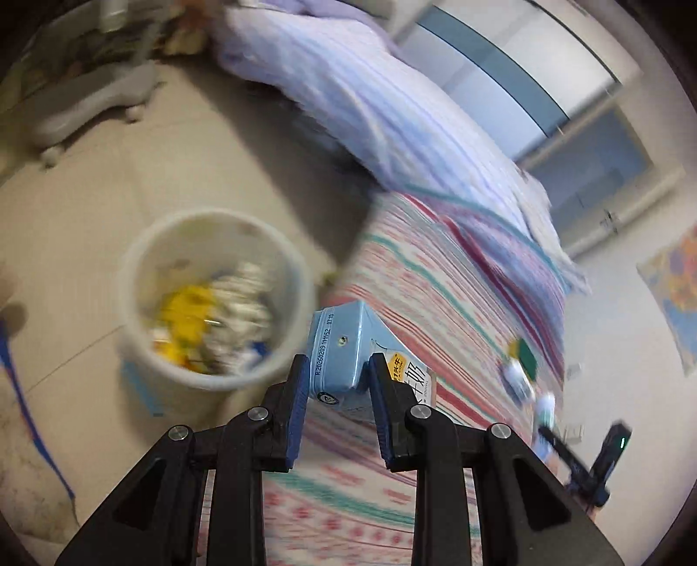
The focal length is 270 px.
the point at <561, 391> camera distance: 58 cm
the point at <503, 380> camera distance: 39 cm
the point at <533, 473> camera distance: 4 cm
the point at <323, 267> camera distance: 72 cm
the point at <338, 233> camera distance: 80 cm
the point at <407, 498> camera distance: 21 cm
